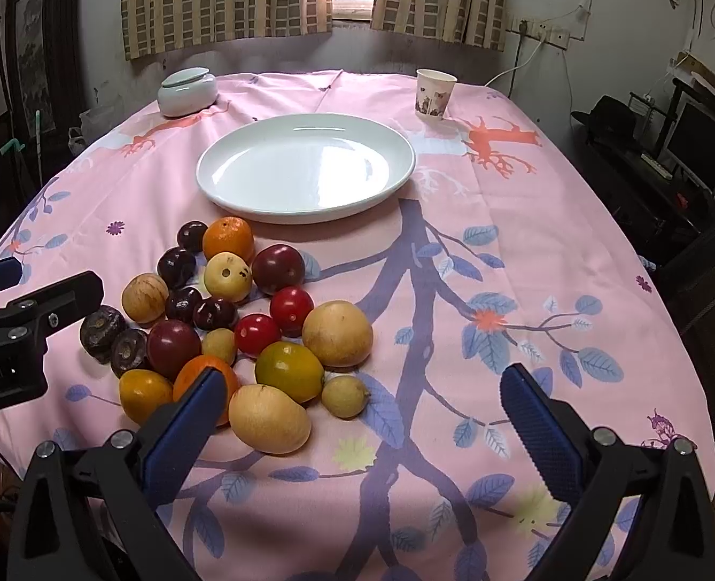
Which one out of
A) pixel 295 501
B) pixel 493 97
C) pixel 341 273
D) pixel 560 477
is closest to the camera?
pixel 560 477

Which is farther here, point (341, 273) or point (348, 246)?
point (348, 246)

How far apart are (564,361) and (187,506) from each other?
0.269 m

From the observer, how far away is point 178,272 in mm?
248

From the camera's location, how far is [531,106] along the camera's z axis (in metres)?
1.056

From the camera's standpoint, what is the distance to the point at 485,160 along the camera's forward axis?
0.412 meters

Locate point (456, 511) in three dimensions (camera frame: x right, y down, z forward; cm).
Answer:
(5.1, 11.7, 13.9)

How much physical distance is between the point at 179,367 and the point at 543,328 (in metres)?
0.268

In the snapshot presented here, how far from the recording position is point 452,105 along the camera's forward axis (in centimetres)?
56.8

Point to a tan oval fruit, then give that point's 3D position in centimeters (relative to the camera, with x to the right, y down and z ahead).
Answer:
(269, 421), at (-4.5, 6.7, 15.5)

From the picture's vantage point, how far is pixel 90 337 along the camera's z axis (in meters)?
0.194

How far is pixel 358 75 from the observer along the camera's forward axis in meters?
0.691

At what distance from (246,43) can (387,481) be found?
1.444 meters

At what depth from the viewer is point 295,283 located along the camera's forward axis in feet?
0.807

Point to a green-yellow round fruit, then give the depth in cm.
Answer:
[289,372], 18.3 cm

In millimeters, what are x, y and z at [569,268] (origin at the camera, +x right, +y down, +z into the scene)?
(211, -20, 278)

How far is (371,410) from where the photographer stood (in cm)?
19.7

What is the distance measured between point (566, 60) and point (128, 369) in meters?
1.572

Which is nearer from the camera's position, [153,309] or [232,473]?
[232,473]
